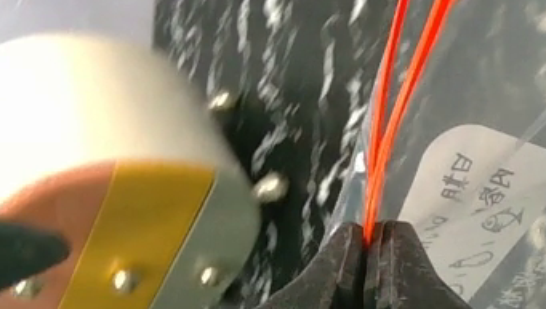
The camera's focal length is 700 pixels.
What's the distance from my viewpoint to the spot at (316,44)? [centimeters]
62.7
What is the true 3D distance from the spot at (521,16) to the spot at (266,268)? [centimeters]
34.9
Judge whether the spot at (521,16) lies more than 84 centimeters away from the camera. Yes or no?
No
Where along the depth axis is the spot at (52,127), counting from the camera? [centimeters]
55.0
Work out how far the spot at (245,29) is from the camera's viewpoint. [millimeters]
725
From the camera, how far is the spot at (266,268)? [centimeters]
67.4
